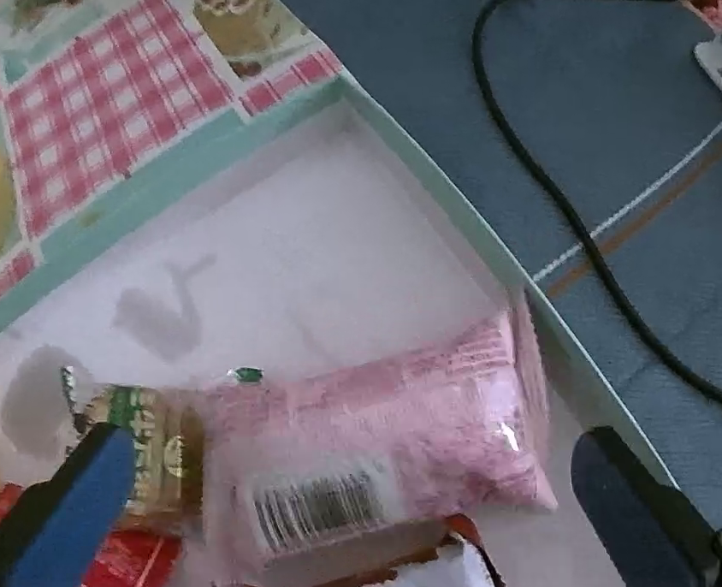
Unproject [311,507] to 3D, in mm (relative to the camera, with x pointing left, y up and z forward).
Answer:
(12, -56, 128)

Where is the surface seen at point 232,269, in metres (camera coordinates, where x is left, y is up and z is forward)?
(0.049, 0.009, 0.195)

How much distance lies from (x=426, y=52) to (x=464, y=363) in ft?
0.502

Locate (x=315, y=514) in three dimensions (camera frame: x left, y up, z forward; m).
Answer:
(0.012, -0.058, 0.128)

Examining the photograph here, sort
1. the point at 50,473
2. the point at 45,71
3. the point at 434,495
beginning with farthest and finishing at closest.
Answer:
the point at 45,71 → the point at 50,473 → the point at 434,495

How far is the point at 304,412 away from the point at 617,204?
5.47 inches

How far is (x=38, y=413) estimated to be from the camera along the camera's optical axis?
18.8 centimetres

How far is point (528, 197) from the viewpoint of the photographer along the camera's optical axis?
0.189m

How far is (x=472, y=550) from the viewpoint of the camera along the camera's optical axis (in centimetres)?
13.1

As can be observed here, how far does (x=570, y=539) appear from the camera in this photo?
0.476ft

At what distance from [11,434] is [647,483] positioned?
0.230 metres

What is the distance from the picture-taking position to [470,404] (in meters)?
0.131

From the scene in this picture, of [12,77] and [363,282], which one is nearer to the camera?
[363,282]

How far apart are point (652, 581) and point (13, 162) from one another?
0.322 m

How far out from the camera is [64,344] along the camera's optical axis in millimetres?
197

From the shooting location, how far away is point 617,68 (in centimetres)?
20.3

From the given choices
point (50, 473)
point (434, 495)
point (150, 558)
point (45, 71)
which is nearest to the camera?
point (434, 495)

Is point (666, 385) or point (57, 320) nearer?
point (666, 385)

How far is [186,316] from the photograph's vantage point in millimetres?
192

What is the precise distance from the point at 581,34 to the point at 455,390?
18.5 cm

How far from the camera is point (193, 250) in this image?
0.201 m

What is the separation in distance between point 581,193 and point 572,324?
0.052 m

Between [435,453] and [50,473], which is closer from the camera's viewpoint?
[435,453]
